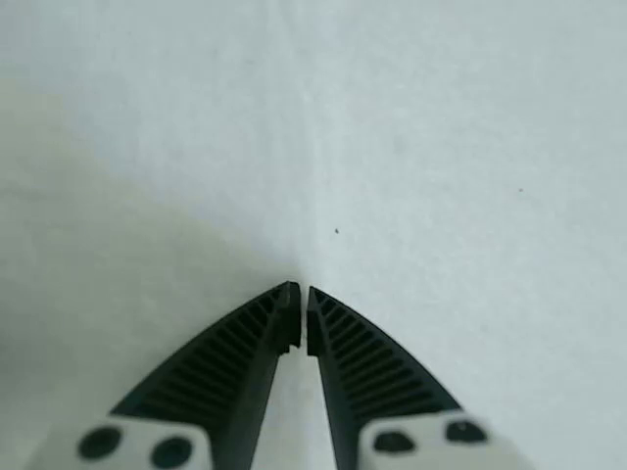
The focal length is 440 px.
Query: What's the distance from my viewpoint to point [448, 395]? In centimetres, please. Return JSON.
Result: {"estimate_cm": 9.0}
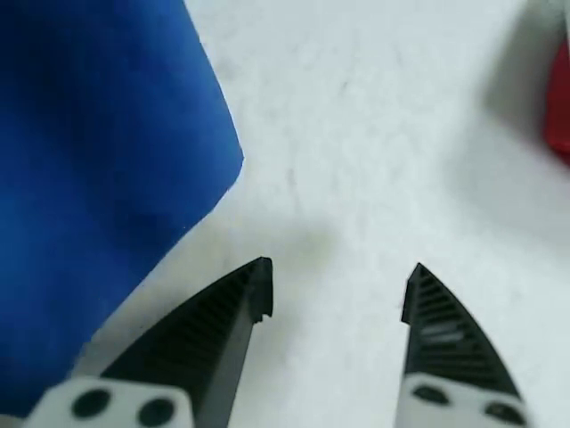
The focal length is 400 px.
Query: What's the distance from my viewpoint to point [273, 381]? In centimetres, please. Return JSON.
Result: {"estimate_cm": 14.4}
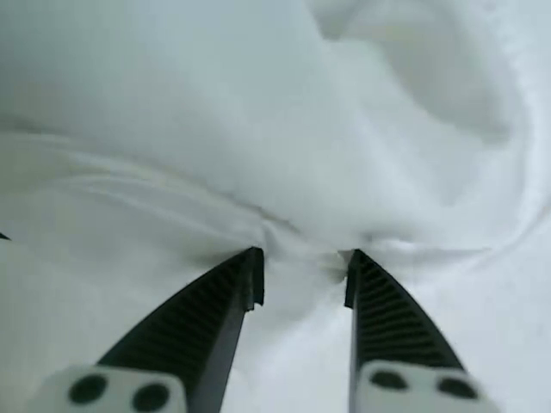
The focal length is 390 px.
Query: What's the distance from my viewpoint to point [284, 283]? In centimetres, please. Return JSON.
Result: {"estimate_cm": 13.2}
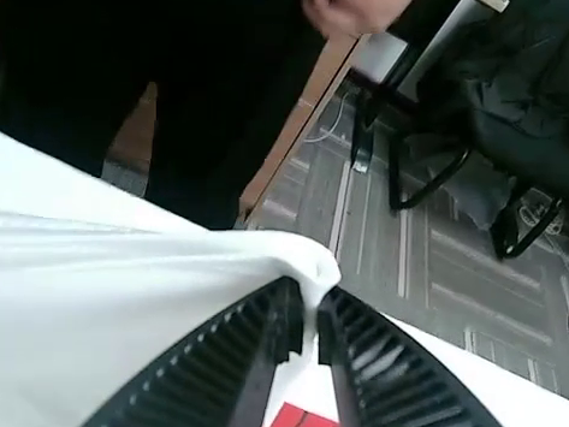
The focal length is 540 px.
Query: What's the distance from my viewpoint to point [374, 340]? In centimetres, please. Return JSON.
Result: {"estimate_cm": 10.8}
